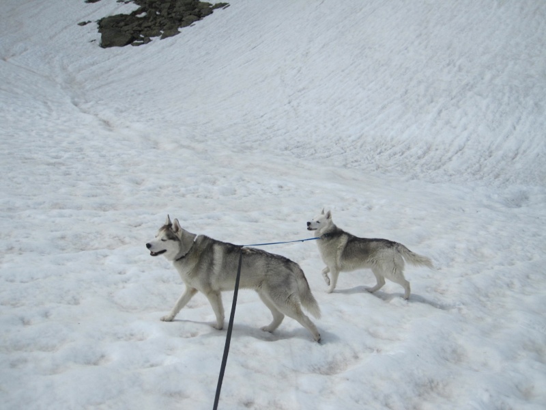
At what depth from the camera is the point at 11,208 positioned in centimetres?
933

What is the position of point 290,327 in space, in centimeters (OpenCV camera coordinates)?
(26, 183, 594)

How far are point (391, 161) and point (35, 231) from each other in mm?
15191

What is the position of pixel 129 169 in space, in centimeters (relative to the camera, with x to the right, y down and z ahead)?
(-506, -126, 1398)

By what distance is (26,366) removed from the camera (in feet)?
13.7

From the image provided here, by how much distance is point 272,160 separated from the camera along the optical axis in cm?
1752

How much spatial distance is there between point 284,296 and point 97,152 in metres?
12.3

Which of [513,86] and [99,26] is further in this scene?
[99,26]

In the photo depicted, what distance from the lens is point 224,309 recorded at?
6.10 meters

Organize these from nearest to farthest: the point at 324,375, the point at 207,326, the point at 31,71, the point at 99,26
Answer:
the point at 324,375 < the point at 207,326 < the point at 31,71 < the point at 99,26

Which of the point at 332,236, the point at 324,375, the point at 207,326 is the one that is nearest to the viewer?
the point at 324,375

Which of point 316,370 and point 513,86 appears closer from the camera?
point 316,370

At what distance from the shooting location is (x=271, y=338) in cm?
562

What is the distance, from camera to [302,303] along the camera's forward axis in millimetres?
5602

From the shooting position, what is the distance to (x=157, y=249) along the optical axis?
18.0 feet

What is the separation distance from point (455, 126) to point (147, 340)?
66.2 ft

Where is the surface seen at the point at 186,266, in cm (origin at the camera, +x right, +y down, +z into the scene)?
(-123, 87, 564)

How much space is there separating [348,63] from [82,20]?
28.9 meters

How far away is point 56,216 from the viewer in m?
9.29

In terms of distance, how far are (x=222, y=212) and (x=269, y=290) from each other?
6077mm

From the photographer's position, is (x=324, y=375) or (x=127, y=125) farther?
(x=127, y=125)

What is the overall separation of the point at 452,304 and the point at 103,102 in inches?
902

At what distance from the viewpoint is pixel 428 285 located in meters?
8.30
